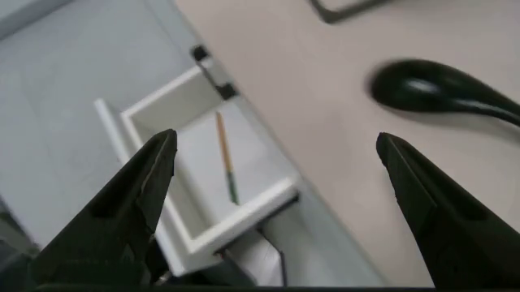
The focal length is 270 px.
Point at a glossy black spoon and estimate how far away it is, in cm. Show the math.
Position in the image: (416, 85)
Endpoints: (443, 111), (449, 66)
Span in pixels = sqrt((449 - 443)**2 + (111 - 66)**2) = 45 px
Actual span ~ 2.7 cm
Distance = focal length * actual span / span in pixels = 270 * 2.7 / 45 = 16.2 cm
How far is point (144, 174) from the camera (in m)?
0.089
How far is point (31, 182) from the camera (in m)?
1.102
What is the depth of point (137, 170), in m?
0.090
